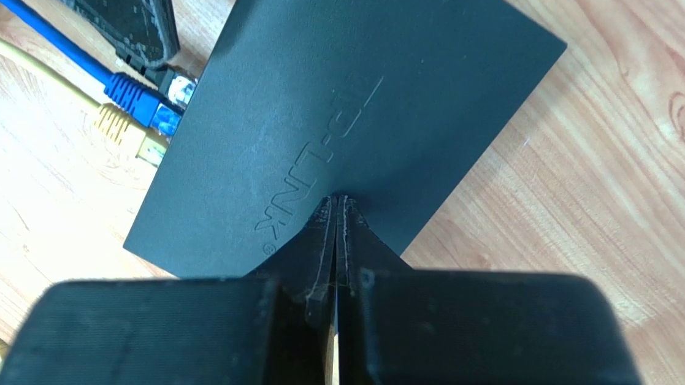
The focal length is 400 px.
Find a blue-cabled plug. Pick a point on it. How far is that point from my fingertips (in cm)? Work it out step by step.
Where the fingertips would meet: at (334, 208), depth ≈ 14.9 cm
Blue-cabled plug: at (127, 91), depth ≈ 15.4 cm
Forward = object depth − fingertip depth = 15.4 − 14.9 = 0.5 cm
Right of the fingertips ≈ -8.1 cm
Down from the fingertips ≈ -4.5 cm
Total distance = √(forward² + right² + down²) = √(0.5² + (-8.1)² + (-4.5)²) = 9.3 cm
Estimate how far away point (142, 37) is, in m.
0.112
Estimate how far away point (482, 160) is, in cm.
16.7
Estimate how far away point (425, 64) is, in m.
0.131
